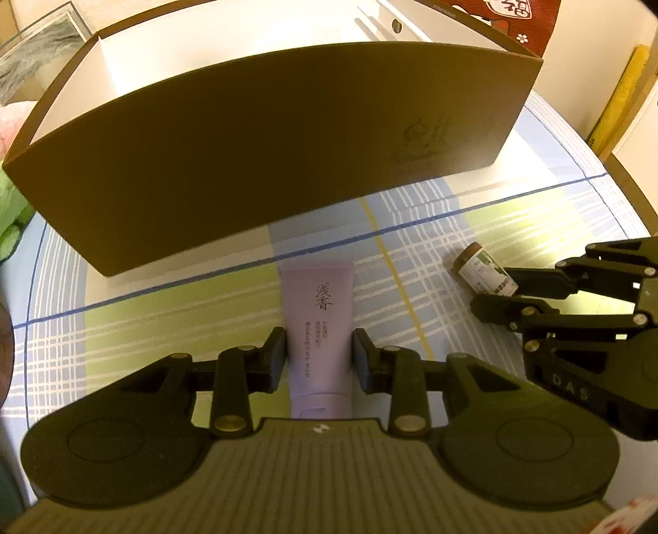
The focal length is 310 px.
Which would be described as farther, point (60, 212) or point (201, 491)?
point (60, 212)

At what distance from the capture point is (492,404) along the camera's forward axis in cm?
6.0

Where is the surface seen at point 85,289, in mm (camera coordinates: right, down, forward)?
(-171, 21, 175)

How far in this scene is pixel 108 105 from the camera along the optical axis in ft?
0.291

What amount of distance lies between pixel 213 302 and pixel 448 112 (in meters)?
0.188

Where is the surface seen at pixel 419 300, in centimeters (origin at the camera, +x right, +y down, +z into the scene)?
(6.0, 2.4, 17.9)

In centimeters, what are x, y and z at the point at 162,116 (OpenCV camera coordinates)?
(-6.6, -6.0, 10.6)

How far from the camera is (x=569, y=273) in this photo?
0.133 metres

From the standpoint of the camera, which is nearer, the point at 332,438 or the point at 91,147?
the point at 332,438

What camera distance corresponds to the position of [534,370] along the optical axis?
9.9 cm

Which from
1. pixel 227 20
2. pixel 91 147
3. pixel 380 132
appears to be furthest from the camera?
pixel 227 20

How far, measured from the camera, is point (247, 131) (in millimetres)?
132

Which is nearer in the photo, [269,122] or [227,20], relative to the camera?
[269,122]

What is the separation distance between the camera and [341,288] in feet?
0.519

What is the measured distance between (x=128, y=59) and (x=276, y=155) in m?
0.263

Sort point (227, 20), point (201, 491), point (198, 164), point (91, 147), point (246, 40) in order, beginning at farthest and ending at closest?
point (246, 40) → point (227, 20) → point (198, 164) → point (91, 147) → point (201, 491)

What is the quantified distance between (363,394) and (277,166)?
0.129m

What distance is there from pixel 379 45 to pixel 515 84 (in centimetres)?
12.0

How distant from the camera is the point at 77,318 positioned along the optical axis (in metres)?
0.164

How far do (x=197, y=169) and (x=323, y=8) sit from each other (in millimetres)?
287

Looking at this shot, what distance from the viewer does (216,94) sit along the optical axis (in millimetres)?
108

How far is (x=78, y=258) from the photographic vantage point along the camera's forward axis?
187mm

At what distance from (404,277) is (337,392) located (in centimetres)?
8.6
